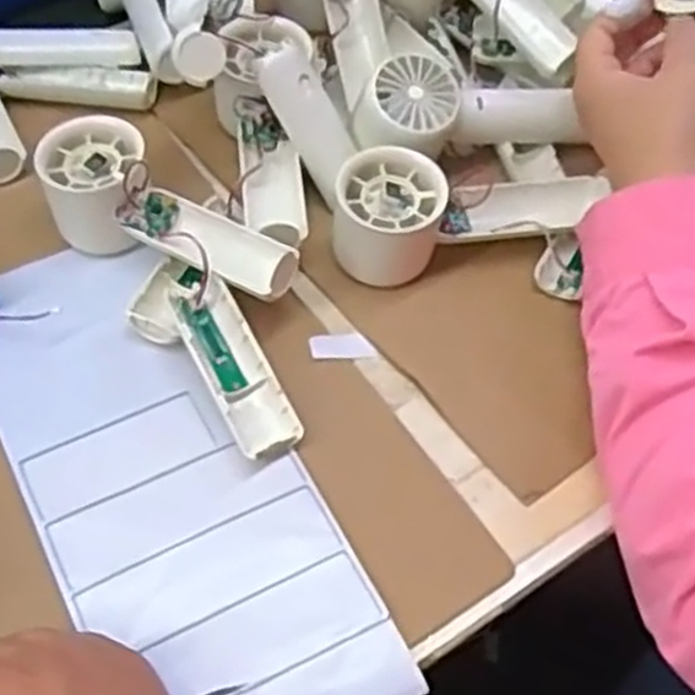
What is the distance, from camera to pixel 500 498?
18.65 inches

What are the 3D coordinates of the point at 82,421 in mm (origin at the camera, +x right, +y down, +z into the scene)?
(-133, 37, 477)

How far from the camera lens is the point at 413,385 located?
508 millimetres

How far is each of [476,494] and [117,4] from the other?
404 mm

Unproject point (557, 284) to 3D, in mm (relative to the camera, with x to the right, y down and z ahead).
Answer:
(114, -34, 537)

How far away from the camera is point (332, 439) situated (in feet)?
1.583

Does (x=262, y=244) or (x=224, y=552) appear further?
(x=262, y=244)

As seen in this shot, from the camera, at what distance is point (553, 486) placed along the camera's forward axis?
47.9 centimetres

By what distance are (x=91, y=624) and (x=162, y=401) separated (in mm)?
116

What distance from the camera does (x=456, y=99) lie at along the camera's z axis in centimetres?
54.5

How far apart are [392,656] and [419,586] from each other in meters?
0.037

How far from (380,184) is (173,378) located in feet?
0.491

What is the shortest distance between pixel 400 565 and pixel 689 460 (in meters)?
0.136

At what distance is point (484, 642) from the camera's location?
3.781 ft

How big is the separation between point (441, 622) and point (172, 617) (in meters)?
0.122

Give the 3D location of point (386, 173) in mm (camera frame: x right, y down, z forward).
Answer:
(21, -93, 520)

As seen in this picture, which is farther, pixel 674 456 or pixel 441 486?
pixel 441 486

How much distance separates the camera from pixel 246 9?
58.4cm

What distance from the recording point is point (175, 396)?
487 mm

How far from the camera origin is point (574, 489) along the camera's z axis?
47.8cm
